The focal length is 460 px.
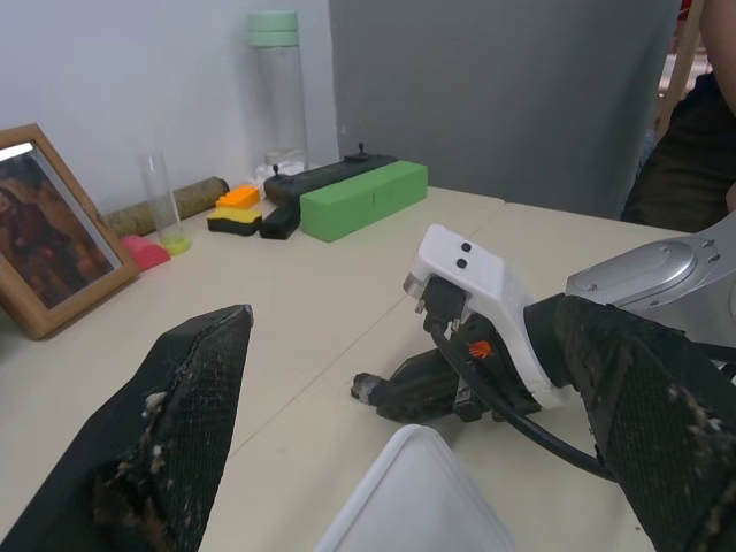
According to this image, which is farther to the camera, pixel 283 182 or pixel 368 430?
pixel 283 182

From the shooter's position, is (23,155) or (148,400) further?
(23,155)

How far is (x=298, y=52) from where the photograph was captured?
76.1 centimetres

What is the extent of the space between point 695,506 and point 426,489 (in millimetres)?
163

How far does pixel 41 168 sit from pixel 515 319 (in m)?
0.537

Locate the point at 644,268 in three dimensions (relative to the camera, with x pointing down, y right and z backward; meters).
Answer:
(-0.003, 0.137, -0.225)

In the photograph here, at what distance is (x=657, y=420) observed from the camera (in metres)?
0.069

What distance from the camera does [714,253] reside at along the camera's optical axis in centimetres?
20.8

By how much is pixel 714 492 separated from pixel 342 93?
1.022 meters

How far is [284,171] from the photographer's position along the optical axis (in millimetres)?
792

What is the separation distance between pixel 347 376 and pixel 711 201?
85.7 centimetres

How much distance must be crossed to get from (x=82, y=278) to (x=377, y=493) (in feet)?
1.523

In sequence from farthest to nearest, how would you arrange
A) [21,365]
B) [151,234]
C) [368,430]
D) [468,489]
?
[151,234] > [21,365] > [368,430] > [468,489]

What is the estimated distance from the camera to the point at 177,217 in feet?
2.077

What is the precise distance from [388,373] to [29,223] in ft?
1.354

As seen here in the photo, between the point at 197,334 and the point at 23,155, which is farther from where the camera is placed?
the point at 23,155

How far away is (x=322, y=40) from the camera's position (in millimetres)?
921

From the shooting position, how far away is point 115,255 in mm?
555

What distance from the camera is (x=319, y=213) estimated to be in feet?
2.005

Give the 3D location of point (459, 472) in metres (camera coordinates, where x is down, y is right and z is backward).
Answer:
(0.096, 0.045, -0.223)

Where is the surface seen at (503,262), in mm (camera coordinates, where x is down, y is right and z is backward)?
(-7, 78, -267)

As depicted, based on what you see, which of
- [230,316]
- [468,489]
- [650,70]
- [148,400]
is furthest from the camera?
[650,70]

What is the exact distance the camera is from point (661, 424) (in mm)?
68
